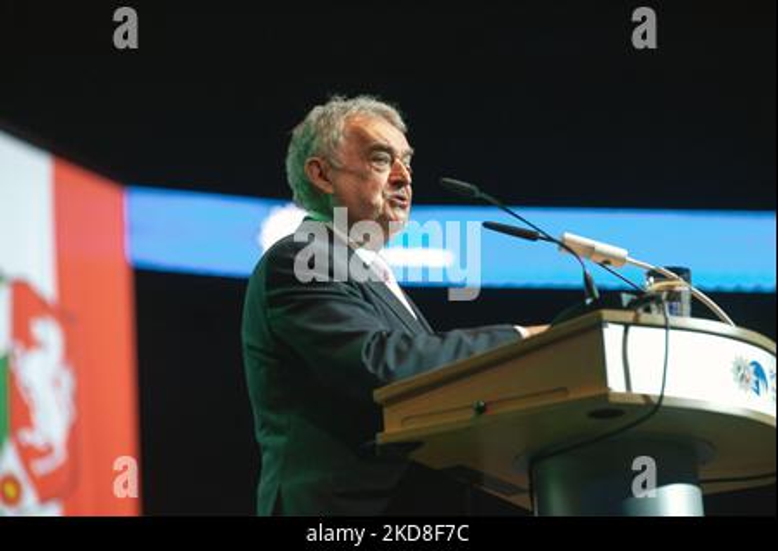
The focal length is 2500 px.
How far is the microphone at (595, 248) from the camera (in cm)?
423.4
